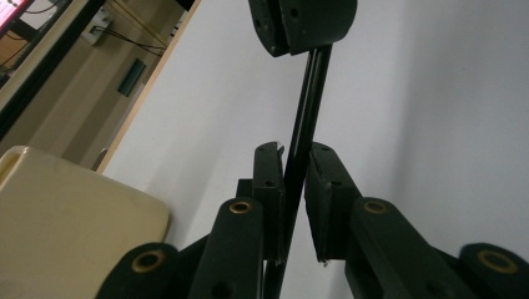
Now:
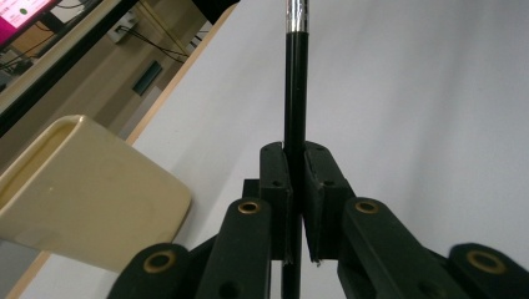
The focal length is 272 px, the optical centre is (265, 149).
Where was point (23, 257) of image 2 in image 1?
hidden
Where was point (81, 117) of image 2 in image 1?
[26, 148]
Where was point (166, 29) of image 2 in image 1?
[143, 23]
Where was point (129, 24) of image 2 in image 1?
[103, 23]
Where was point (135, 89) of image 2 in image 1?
[120, 90]
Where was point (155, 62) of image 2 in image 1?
[137, 60]
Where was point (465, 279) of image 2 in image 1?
on the gripper
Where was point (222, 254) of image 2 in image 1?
on the gripper
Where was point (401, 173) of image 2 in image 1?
[383, 173]
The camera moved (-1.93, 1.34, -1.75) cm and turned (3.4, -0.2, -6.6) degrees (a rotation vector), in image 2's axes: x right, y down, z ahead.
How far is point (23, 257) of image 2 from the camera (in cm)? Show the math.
In image 1: hidden, so can't triangulate
Depth ≈ 109.7 cm
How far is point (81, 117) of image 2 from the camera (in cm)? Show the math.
In image 1: (26, 148)
Lens distortion: small
With the camera's turn undone = (26, 148) rotated by (-3.4, 0.2, 6.6) degrees = (29, 137)
Disparity in x = 29 - 81 = -52 px
Pixels from centre = 29 - 265 = -236 px
Depth = (focal length * move right - pixels from centre * move ahead) / disparity = (272 * (-1.93) - (-236) * (-1.75)) / (-52) = (-524.96 - 413) / (-52) = -937.96 / (-52) = 18.0 cm
